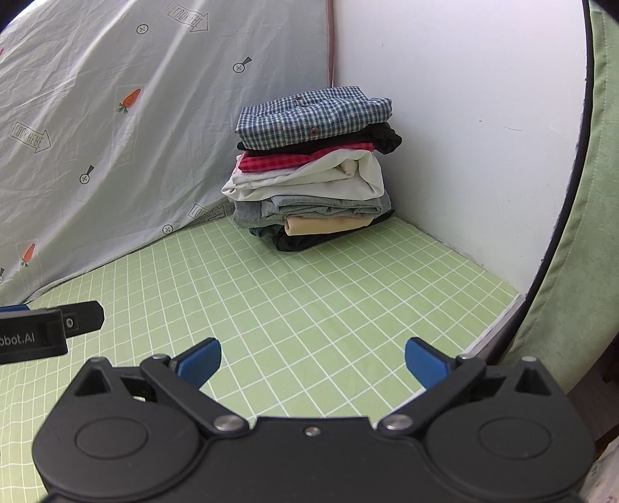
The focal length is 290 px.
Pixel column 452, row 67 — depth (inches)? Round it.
16 in or so.

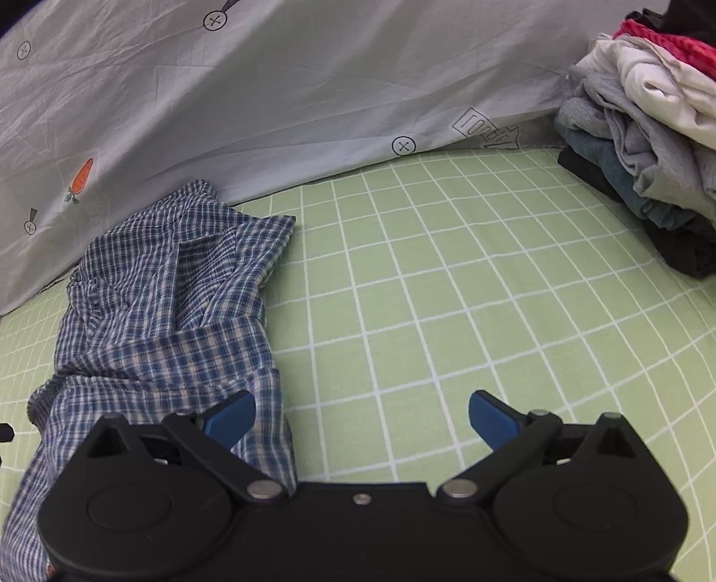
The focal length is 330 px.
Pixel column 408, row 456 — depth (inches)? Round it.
7 in or so.

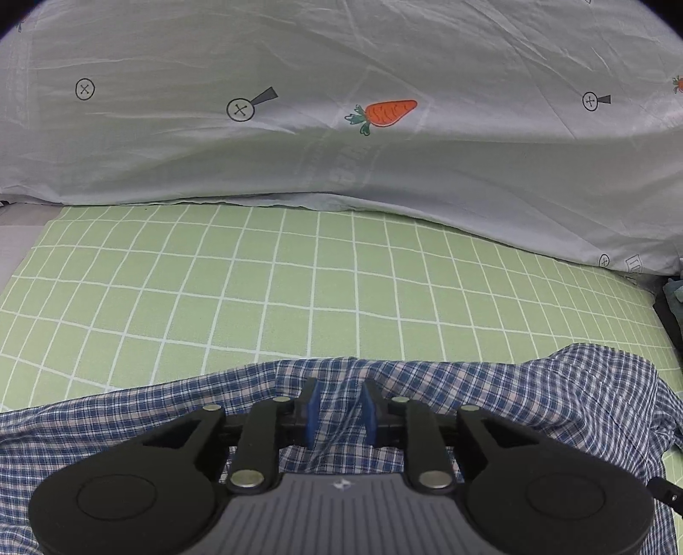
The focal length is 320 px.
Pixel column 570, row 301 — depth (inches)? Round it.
14 in or so.

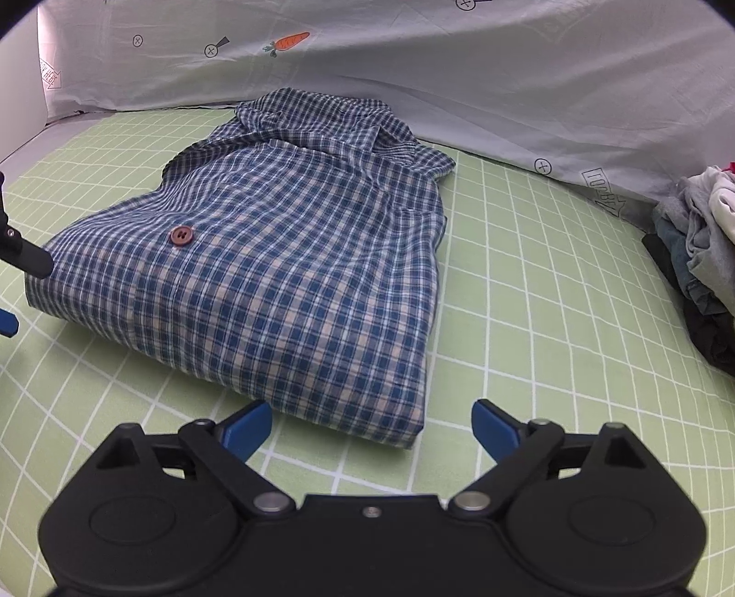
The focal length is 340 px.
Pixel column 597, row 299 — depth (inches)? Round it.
12 in or so.

